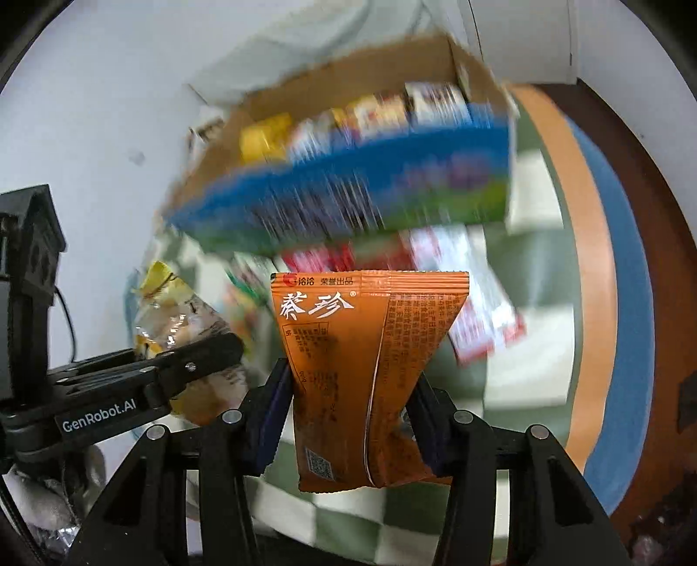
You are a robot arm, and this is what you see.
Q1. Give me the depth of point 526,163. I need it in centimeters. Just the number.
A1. 19.8

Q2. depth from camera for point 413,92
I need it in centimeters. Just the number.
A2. 26.6

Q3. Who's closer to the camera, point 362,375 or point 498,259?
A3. point 362,375

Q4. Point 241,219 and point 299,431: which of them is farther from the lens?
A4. point 241,219

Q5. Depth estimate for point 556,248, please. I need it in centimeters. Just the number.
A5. 17.9

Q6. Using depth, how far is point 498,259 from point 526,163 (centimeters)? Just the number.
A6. 10.8

